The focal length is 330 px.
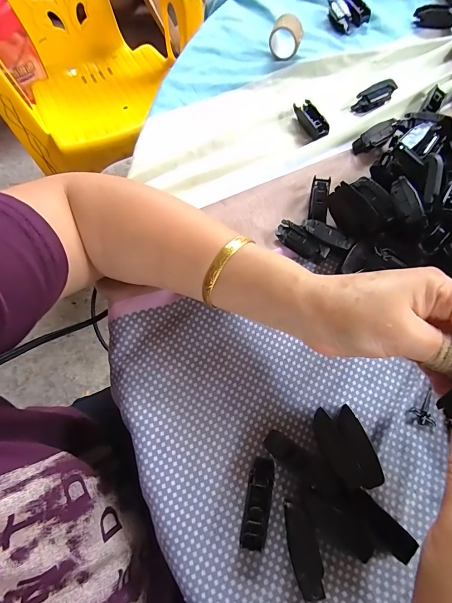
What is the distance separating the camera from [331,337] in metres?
0.179

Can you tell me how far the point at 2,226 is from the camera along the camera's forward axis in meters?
0.214

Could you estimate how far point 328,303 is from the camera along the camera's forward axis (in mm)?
175

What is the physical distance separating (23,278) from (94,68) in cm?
121.0

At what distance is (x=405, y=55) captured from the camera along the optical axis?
377 millimetres

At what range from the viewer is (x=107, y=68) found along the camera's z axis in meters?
1.169

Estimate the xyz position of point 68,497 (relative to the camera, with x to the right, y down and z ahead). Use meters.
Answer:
(-0.110, 0.139, 0.229)

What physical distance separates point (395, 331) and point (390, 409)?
0.107 metres

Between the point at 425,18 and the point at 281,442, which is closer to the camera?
the point at 281,442

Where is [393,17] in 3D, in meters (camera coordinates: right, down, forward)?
(0.210, -0.351, 0.416)

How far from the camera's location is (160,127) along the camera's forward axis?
366 mm

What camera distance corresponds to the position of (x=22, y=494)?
19.9 centimetres

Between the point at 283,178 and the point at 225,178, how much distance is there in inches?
2.28

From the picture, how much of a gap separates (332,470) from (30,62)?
6.525 feet

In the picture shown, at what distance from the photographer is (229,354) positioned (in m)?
0.263

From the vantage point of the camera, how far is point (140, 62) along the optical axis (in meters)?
1.157

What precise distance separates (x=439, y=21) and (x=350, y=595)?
0.596m

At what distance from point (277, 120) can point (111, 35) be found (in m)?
1.080

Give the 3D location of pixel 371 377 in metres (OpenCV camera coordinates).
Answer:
(0.115, 0.061, 0.246)

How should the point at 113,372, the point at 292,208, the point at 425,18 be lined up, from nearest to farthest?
1. the point at 113,372
2. the point at 292,208
3. the point at 425,18

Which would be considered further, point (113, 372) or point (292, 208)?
point (292, 208)

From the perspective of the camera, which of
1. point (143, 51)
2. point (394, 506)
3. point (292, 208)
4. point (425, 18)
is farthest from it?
point (143, 51)

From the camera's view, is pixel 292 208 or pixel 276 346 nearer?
pixel 276 346
